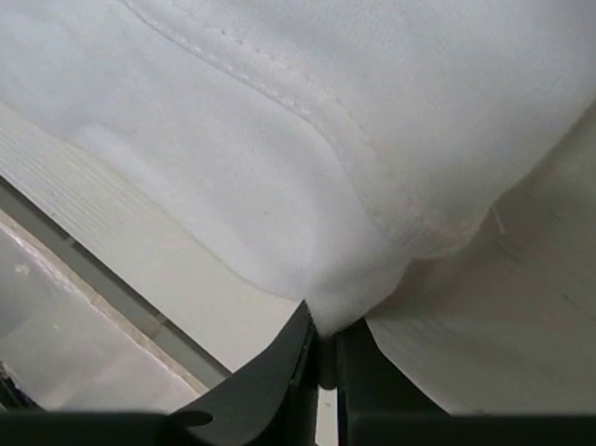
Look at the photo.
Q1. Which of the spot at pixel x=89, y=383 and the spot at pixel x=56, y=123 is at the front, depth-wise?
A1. spot at pixel x=56, y=123

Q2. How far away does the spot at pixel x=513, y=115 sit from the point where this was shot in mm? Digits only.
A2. 85

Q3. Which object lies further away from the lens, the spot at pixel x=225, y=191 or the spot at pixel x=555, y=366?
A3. spot at pixel x=225, y=191

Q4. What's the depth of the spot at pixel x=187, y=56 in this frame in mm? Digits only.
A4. 127

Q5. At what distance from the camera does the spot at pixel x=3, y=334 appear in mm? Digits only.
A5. 556

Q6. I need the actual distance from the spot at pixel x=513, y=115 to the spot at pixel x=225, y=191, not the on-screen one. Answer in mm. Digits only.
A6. 83

